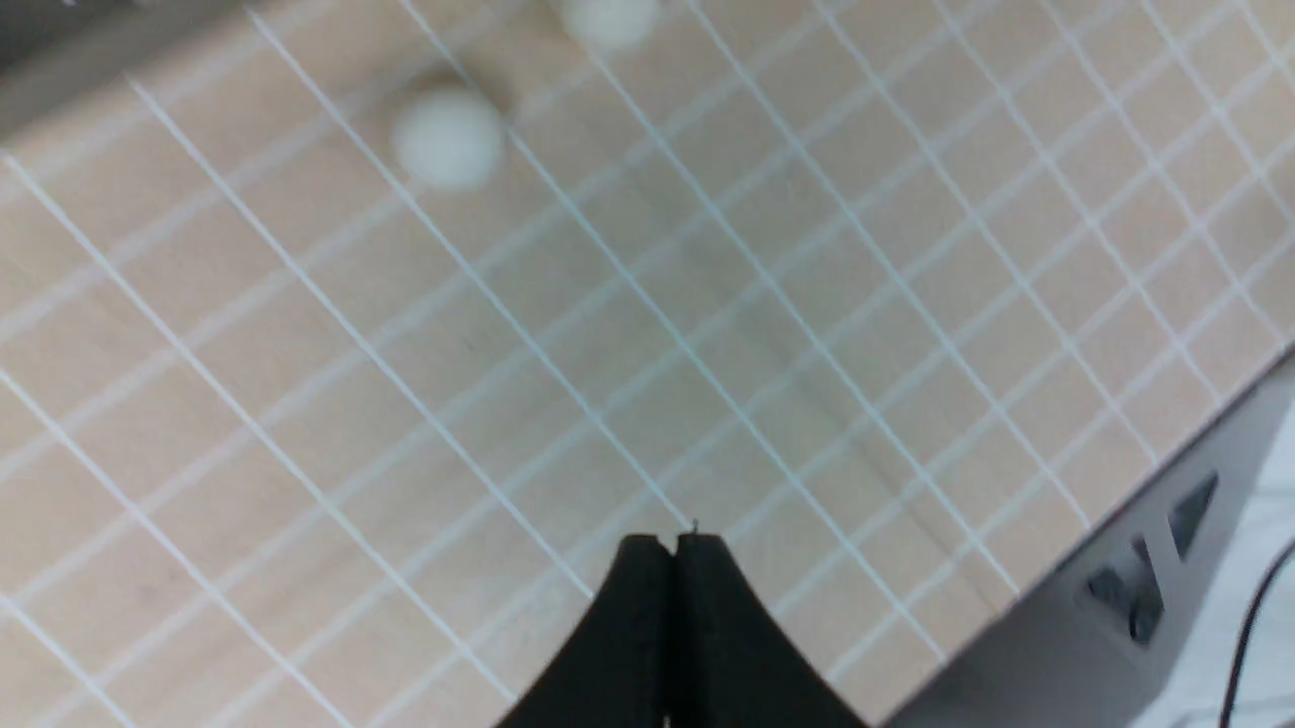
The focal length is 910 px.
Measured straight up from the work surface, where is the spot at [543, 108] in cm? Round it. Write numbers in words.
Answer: zero centimetres
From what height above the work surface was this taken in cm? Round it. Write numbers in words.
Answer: thirty-six centimetres
